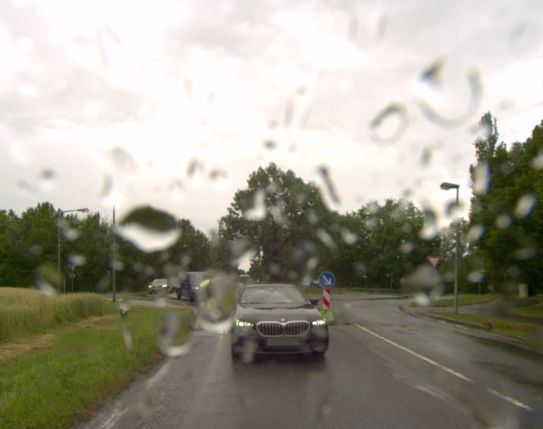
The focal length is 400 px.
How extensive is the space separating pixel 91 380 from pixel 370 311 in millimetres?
16421

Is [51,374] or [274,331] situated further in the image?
[274,331]

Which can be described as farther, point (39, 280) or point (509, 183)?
point (39, 280)

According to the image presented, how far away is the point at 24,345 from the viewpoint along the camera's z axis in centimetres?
955

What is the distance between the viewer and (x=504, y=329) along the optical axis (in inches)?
531

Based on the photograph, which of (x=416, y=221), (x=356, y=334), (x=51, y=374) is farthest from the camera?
(x=416, y=221)

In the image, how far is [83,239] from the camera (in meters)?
50.7

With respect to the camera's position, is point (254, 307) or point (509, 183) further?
point (509, 183)

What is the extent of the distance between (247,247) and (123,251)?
25.6 metres

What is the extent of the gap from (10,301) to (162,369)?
1042 cm

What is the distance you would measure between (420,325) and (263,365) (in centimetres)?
970

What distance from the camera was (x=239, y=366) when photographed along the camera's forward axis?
7.23m

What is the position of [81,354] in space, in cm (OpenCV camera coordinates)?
(-393, 287, 762)

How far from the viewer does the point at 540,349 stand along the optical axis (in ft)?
32.1

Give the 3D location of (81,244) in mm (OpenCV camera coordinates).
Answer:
(-25623, 4059, 52144)

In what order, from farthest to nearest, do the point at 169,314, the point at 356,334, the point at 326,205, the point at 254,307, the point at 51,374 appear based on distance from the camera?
the point at 326,205 → the point at 169,314 → the point at 356,334 → the point at 254,307 → the point at 51,374

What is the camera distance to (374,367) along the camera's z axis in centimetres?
720

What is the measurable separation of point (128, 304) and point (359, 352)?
15.6 metres

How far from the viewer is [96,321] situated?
44.1ft

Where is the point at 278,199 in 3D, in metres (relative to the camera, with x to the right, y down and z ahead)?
(0.58, -1.16, 36.66)

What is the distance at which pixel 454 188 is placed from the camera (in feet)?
62.3

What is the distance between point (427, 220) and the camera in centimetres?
6104

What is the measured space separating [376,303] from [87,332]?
19.1 m
